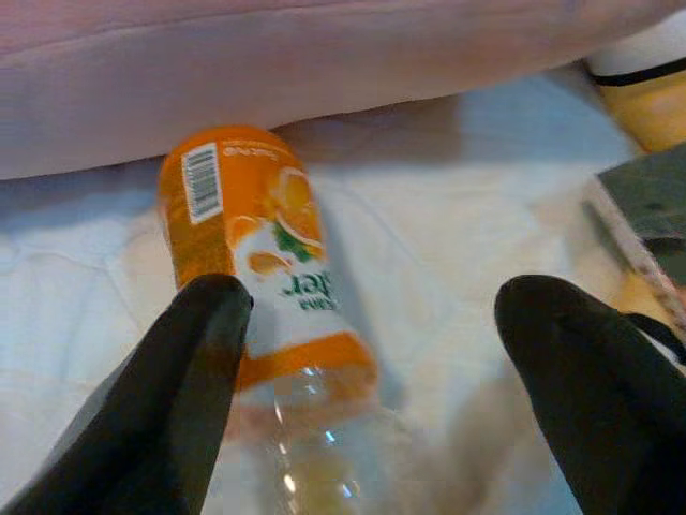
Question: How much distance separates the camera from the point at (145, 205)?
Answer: 189 mm

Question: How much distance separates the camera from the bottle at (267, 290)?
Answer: 121 mm

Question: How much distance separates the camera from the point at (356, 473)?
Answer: 124 mm

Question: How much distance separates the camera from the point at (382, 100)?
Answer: 156 mm

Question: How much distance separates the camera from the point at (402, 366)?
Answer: 149 mm

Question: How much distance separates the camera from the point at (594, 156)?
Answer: 204 mm

